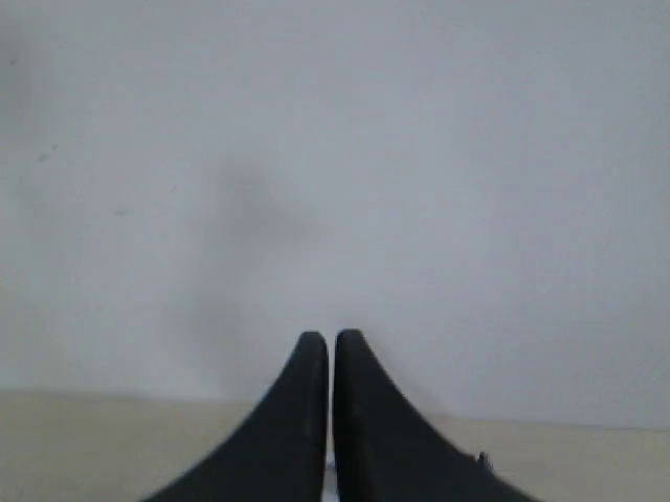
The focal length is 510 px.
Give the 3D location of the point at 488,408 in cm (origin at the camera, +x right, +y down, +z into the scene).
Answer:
(20.5, 23.8, 68.9)

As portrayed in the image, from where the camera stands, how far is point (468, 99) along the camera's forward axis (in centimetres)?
57.0

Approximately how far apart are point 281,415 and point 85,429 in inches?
34.14

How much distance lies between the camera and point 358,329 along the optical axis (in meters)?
0.704

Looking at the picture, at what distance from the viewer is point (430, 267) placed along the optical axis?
2.117 feet

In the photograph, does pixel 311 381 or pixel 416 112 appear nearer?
pixel 311 381

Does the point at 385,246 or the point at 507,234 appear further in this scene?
the point at 385,246

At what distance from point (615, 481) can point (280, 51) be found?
23.91 inches

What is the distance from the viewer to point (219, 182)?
68.3 cm

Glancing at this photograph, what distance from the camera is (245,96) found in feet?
2.076

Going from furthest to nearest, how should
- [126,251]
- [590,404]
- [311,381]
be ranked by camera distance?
[126,251], [590,404], [311,381]

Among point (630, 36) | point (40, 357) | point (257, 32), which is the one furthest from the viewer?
point (40, 357)

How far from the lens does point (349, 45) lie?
583 mm

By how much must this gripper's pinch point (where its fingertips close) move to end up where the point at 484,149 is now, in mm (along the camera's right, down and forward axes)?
(170, -122, 462)

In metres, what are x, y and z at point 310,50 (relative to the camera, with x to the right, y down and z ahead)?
(-0.026, -0.205, 0.596)

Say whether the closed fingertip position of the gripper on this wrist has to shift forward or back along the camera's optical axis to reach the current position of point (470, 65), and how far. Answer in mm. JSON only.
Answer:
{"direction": "forward", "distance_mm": 438}

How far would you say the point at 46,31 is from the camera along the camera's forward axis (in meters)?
0.662

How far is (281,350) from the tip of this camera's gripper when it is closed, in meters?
0.649

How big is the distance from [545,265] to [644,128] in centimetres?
17.7

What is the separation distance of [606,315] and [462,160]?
9.77 inches

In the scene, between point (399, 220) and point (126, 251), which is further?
point (126, 251)

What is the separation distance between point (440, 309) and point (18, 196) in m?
0.632

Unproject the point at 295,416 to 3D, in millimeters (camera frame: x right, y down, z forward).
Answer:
(-6, 29, 80)

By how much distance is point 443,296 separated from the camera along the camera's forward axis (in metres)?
0.654

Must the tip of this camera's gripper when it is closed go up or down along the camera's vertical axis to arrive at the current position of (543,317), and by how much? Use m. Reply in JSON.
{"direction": "down", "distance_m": 0.075}

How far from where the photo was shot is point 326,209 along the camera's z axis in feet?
2.159

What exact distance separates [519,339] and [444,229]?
0.554ft
